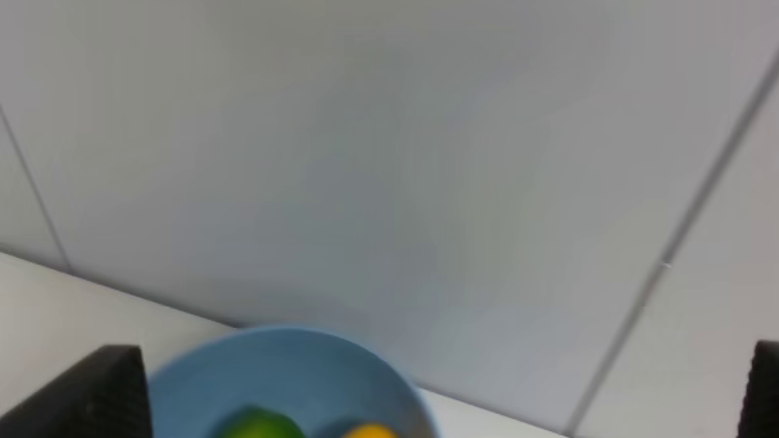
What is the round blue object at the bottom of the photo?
A bowl or plate
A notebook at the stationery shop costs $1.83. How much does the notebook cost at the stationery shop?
$1.83
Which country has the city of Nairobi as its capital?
Nairobi is the capital of Kenya.
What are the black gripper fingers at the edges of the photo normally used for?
They are used for grasping and holding objects.
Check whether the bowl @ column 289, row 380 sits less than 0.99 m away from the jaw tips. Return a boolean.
true
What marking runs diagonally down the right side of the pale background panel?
A straight grey line or seam runs diagonally down it.
